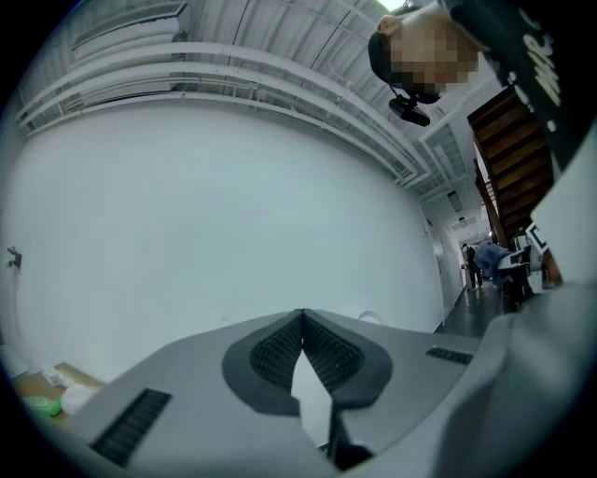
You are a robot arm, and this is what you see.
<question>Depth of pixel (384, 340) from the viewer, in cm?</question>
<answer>I'd estimate 5.9 cm.</answer>
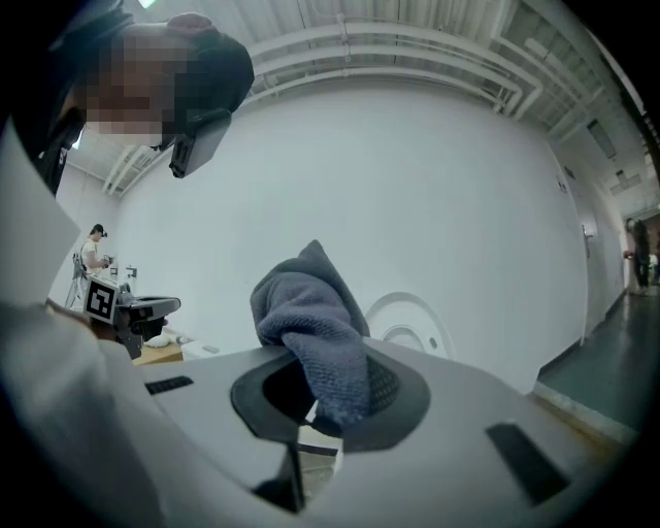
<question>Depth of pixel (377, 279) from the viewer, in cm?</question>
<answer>I'd estimate 65.6 cm.</answer>
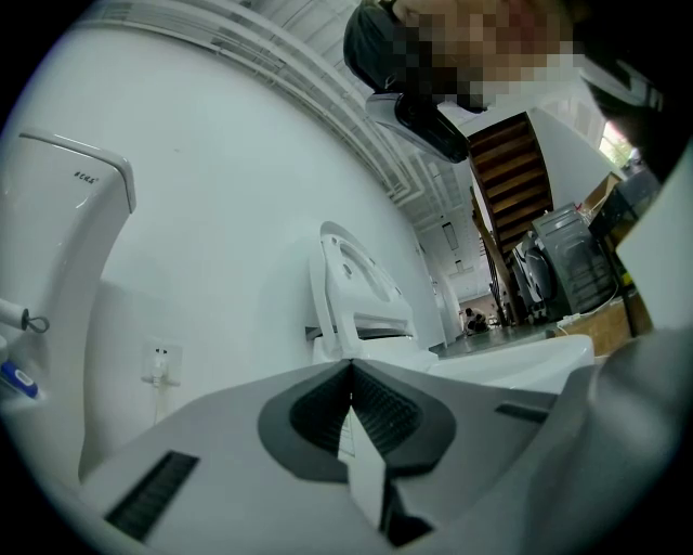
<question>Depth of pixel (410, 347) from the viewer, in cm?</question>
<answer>I'd estimate 45.8 cm.</answer>
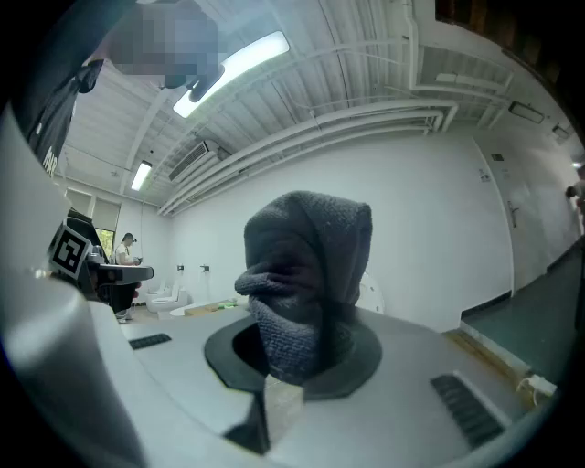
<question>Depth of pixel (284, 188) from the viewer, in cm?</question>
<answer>I'd estimate 181.1 cm.</answer>
